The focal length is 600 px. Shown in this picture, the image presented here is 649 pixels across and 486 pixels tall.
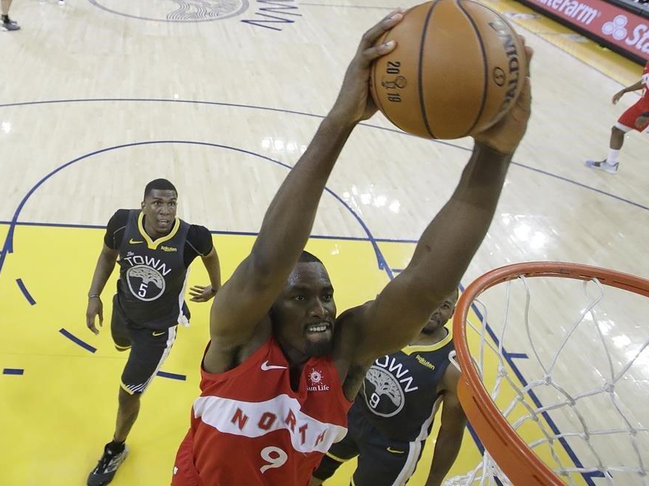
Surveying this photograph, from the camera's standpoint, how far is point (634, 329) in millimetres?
5217

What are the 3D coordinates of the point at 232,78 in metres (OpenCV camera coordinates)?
(-1.39, -2.50, 9.17)

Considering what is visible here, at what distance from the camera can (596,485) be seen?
13.0 feet

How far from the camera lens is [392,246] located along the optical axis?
5872 millimetres

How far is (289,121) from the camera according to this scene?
801cm

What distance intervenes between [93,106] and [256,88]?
2324 mm

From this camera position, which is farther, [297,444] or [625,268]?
[625,268]

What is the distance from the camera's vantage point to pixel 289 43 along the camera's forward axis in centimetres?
1085

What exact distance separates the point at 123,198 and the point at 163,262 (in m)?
2.81

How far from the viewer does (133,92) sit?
832 centimetres

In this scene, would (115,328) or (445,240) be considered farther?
(115,328)

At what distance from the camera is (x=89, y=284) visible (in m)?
4.88

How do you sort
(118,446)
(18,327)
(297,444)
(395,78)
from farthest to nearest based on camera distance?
(18,327) → (118,446) → (297,444) → (395,78)

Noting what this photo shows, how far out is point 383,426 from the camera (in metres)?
2.96

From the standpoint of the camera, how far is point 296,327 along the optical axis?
184cm

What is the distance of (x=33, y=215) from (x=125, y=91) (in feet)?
10.7

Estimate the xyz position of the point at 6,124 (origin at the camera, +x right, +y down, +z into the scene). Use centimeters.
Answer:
(-376, -141, 719)

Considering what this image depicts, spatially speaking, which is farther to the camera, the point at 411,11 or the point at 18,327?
the point at 18,327

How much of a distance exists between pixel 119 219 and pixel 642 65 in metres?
11.7

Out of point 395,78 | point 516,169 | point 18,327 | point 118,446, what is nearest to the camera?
point 395,78

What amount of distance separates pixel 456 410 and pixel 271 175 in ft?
14.3

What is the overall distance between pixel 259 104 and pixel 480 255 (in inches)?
159

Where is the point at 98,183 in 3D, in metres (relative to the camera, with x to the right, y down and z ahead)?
(-2.31, -0.60, 6.19)
